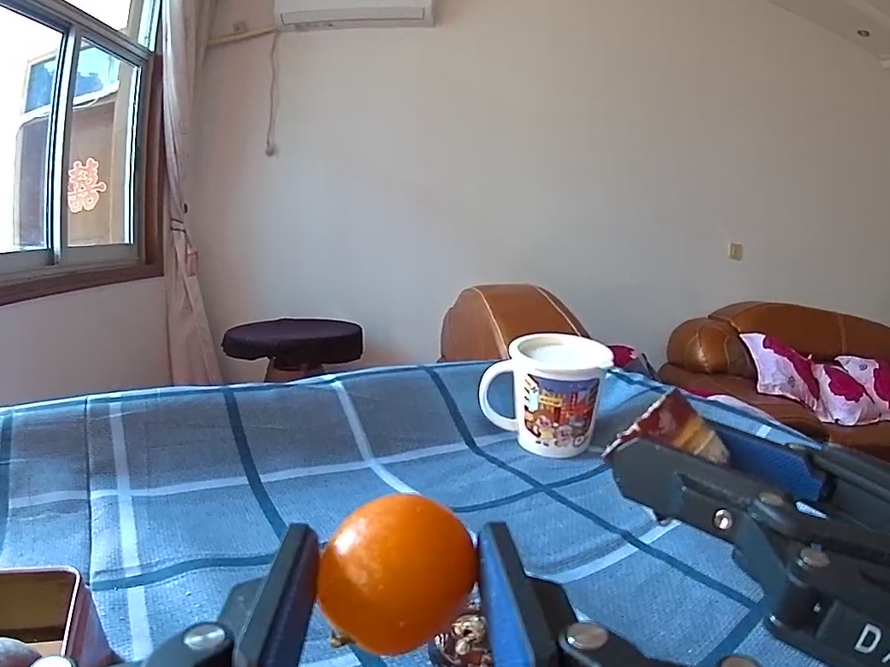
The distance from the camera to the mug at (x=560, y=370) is 43.8 cm.
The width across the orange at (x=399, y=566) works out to 3.3 cm.
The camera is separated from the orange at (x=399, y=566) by 10.8 cm.
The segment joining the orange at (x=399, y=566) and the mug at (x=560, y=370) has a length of 36.5 cm.
